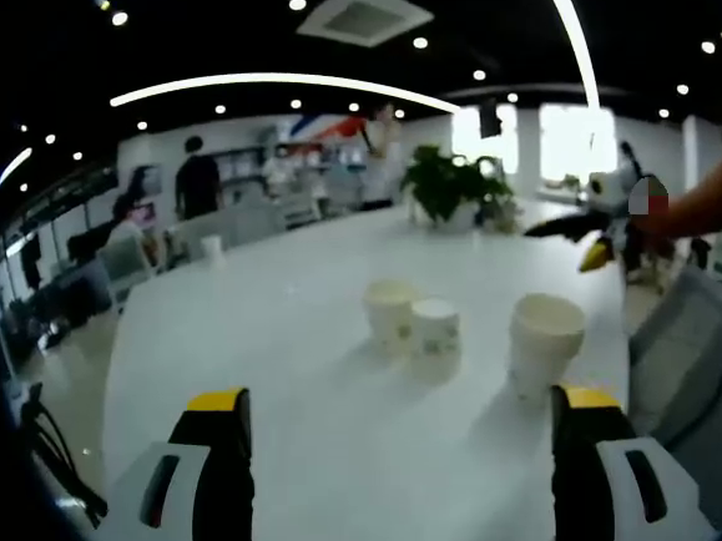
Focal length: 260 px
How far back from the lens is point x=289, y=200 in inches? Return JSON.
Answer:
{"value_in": 112.4}
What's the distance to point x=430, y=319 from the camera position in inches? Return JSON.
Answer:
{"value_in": 9.9}
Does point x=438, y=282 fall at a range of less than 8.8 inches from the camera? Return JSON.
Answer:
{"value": false}
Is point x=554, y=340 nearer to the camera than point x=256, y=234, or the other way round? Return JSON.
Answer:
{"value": "point x=554, y=340"}
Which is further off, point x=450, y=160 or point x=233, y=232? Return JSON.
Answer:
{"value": "point x=233, y=232"}
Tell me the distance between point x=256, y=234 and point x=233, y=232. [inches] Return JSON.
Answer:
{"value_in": 4.1}
